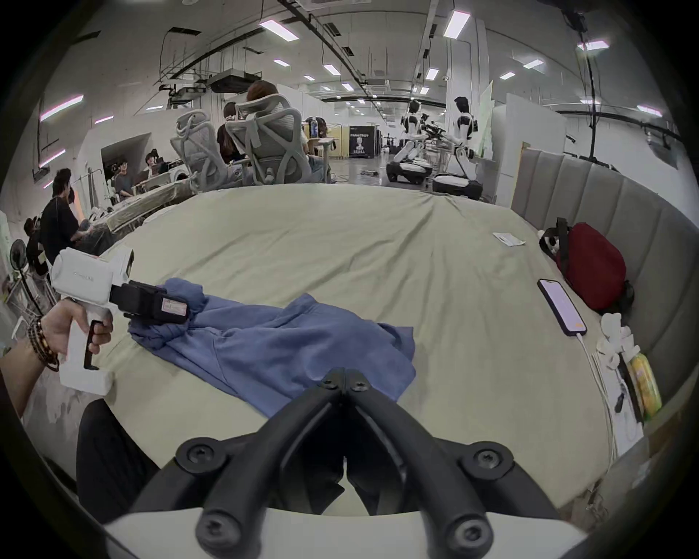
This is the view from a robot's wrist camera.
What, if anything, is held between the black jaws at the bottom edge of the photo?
Nothing that can be seen
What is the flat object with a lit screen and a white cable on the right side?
It is a smartphone that appears to be plugged in to a white cable.
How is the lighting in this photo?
Bright indoor ceiling lights
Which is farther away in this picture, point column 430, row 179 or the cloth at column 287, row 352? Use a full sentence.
Of the two, point column 430, row 179 and the cloth at column 287, row 352, the farther is point column 430, row 179.
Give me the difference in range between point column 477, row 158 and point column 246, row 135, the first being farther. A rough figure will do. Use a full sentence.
Point column 477, row 158 sits deeper in the scene than point column 246, row 135, by 141 cm.
